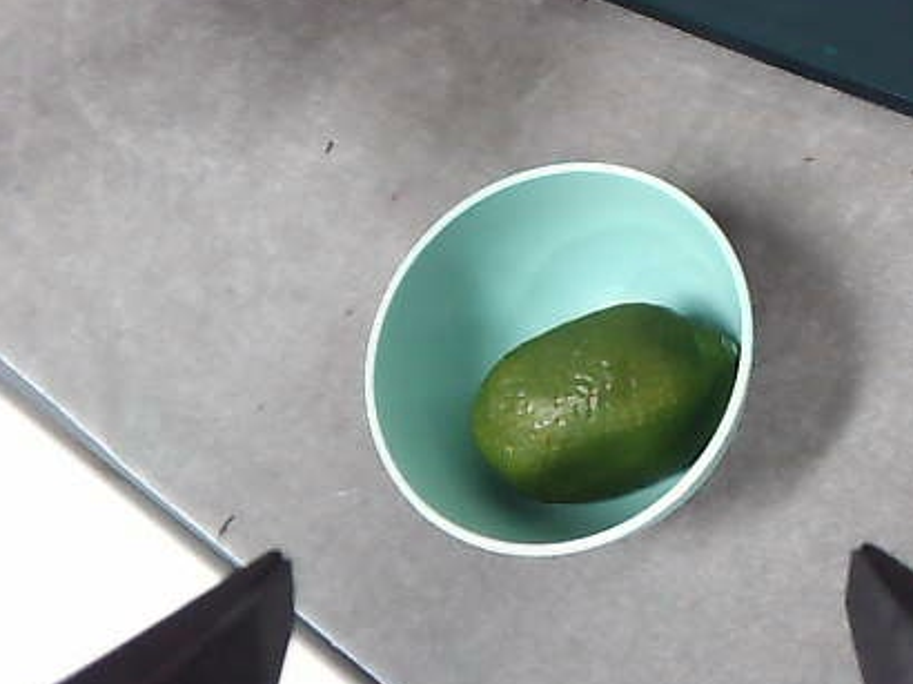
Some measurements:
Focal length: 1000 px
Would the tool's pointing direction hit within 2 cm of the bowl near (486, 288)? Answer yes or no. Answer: No
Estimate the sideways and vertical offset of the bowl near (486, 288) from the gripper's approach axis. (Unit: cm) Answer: 2.9 left and 3.4 down
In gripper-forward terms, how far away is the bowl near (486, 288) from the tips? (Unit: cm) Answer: 21.8
